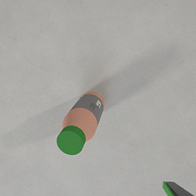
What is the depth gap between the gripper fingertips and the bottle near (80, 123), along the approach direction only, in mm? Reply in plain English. The fingertips would draw level with the bottle near (80, 123) after a forward move of 109 millimetres.
